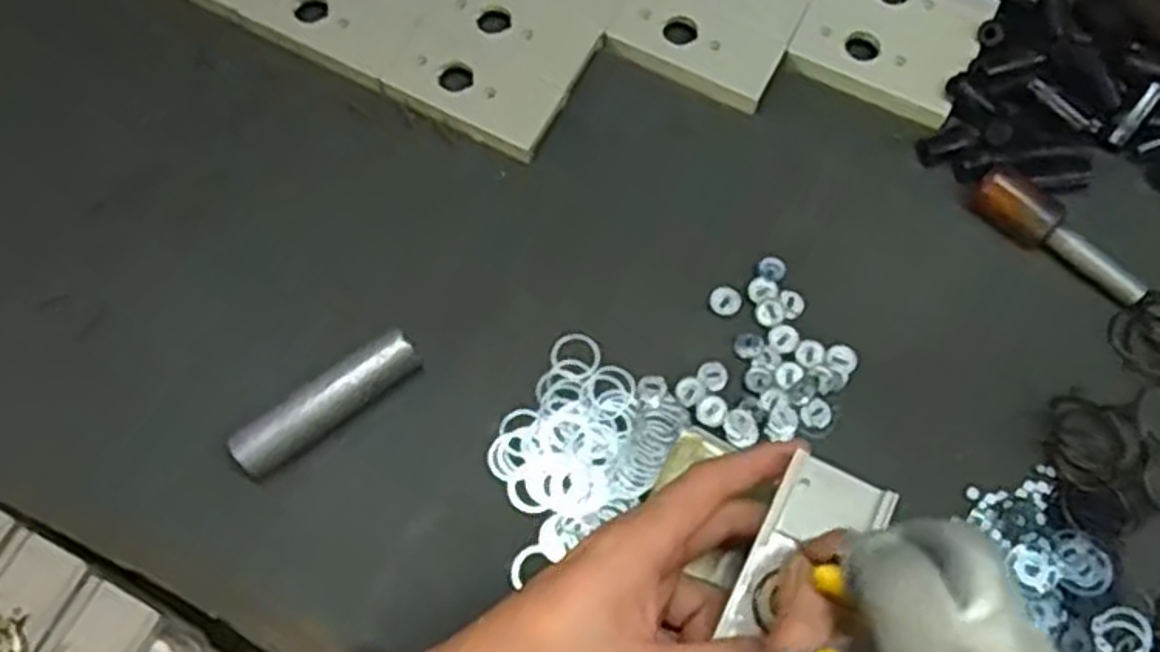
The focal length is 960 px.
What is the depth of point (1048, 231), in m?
0.472
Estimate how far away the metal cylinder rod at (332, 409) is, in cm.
45.1
